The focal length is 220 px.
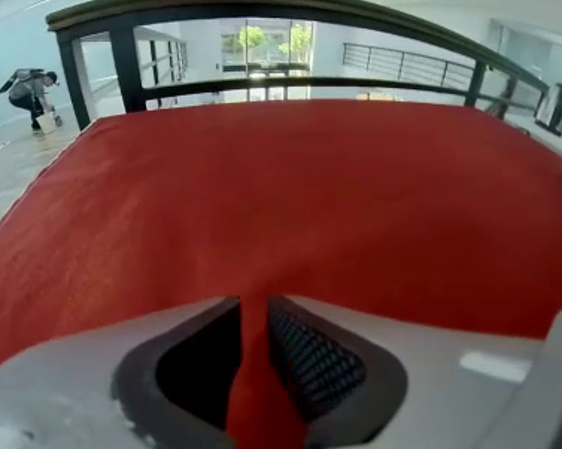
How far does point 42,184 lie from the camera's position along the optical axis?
0.183 meters

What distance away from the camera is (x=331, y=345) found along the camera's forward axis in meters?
0.077

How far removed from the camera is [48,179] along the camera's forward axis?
0.191 metres

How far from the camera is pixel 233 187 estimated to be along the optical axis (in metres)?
0.214

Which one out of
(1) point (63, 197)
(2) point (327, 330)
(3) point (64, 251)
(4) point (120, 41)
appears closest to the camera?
(2) point (327, 330)

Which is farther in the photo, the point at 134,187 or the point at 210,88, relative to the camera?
the point at 210,88

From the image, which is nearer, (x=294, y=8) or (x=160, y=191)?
(x=160, y=191)

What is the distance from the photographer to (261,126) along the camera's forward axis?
0.333 m

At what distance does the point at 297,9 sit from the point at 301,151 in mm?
437

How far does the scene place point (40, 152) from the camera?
5.477 ft

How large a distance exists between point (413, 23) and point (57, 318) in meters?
0.973

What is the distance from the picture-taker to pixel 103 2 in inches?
9.54

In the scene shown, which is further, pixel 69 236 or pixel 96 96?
pixel 96 96

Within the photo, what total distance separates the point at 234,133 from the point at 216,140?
35mm

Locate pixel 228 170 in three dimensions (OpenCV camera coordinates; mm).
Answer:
(-56, -57, 233)

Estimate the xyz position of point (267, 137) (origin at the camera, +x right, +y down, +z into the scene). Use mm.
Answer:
(-17, -121, 301)

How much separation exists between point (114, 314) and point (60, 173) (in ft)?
0.755

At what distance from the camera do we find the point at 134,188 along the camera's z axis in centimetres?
19.7

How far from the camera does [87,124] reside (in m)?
0.416

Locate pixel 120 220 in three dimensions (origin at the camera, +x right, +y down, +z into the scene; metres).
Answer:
(-0.137, 0.000, 0.165)

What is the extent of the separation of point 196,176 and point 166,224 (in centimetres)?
7.2

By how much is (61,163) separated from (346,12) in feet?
2.356

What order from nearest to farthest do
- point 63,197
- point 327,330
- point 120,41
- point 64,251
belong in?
point 327,330, point 64,251, point 63,197, point 120,41
